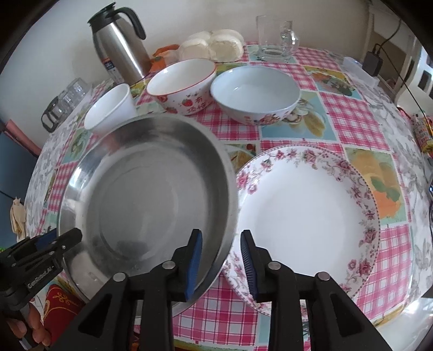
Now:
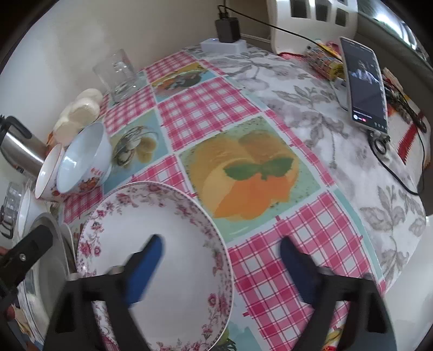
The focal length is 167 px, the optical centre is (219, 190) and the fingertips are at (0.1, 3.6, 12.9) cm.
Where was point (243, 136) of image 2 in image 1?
[381, 162]
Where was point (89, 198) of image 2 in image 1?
[234, 130]
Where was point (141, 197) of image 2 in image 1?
[326, 165]
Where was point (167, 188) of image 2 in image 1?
[356, 172]
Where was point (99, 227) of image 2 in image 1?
[268, 166]
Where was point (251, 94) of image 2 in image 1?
[384, 133]
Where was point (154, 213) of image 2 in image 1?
[329, 182]
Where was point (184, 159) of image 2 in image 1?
[348, 154]
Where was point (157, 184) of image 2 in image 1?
[348, 164]
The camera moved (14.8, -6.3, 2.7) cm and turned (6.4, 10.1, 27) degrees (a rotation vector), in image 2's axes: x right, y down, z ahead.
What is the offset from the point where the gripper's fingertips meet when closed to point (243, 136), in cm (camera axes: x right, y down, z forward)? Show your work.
In image 1: (381, 162)
Lens distortion: too large to triangulate
Estimated depth ≈ 18.1 cm
Right of the camera ≈ 2.8 cm
Down from the camera ≈ -6.2 cm
From the fingertips = (right, down, depth) - fingertips = (2.8, -6.2, 18.1) - (0.1, 3.6, 12.9) = (2.7, -9.8, 5.2) cm
Would closing now pinch that exact spot? no
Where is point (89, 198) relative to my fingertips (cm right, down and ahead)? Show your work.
In image 1: (234, 130)
Lens distortion: too large to triangulate
Estimated depth ≈ 19.6 cm
Right of the camera ≈ -19.8 cm
Down from the camera ≈ 1.3 cm
From the fingertips = (right, down, depth) - fingertips = (-19.8, 1.3, 19.6) - (0.1, 3.6, 12.9) = (-19.9, -2.3, 6.7) cm
Would closing now pinch that exact spot? no
